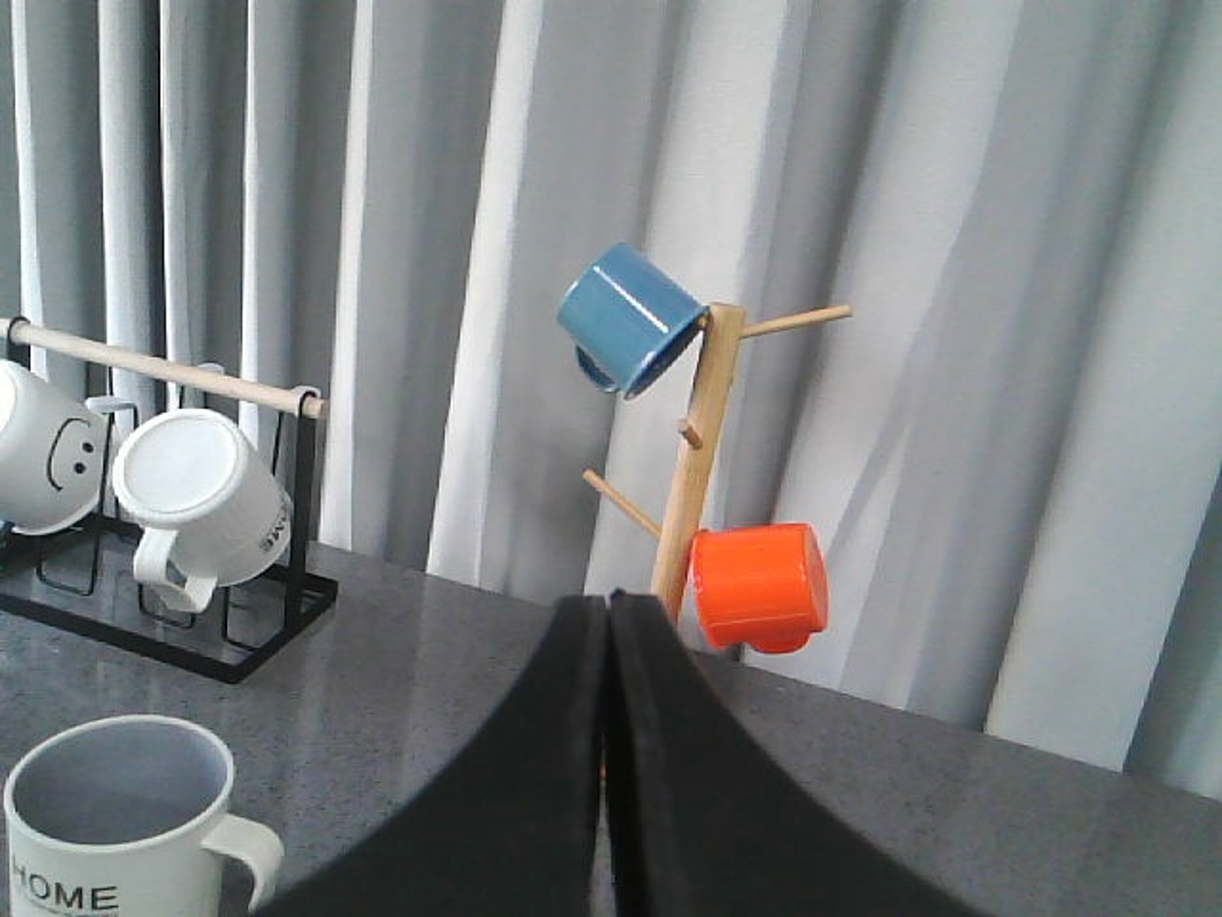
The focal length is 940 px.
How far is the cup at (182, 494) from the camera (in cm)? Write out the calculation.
True span ≈ 11.4 cm
Opposite edges: (139, 429), (240, 582)
Span in the image = √((240 − 139)² + (582 − 429)²) = 183 px
Distance from the camera = focal length × true span / span in the image = 940 × 11.4 / 183 = 58.6 cm
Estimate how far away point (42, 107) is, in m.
0.75
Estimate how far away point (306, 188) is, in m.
0.74
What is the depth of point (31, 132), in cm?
75.2
